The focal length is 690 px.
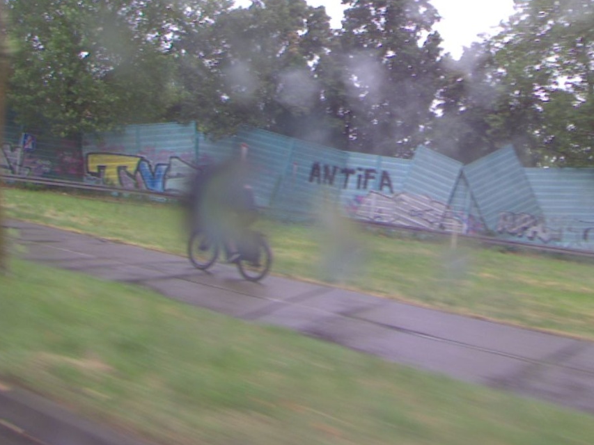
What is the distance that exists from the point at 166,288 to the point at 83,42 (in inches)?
1152

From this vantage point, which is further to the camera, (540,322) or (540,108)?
(540,108)

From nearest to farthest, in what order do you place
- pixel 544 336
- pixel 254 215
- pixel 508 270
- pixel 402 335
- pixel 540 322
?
pixel 402 335 < pixel 544 336 < pixel 540 322 < pixel 254 215 < pixel 508 270

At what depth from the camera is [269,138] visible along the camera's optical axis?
37.7 meters

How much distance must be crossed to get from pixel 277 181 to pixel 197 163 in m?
4.57

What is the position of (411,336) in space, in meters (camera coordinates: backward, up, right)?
(-8.29, -1.34, 1.40)

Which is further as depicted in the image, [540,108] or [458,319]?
[540,108]

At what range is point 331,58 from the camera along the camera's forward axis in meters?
41.1

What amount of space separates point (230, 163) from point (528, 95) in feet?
54.1

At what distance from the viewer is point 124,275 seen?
400 inches

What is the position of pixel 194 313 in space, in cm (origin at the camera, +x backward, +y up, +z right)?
(-807, -98, -112)

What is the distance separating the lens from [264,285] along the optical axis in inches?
442

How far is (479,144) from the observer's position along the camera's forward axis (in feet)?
130

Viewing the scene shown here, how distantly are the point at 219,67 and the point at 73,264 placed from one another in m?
29.1

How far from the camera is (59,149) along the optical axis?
133ft

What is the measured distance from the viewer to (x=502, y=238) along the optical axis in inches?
1364

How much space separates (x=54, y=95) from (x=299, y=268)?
30.3 m

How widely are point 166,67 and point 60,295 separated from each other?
32.9 m

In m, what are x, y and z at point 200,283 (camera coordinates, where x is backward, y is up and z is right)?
(-10.99, -0.90, -1.45)

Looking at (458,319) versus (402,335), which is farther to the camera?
(458,319)

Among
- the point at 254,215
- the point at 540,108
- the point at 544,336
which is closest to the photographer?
the point at 544,336

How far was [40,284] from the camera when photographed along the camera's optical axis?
8.03m

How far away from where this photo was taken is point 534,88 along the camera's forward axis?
112 feet
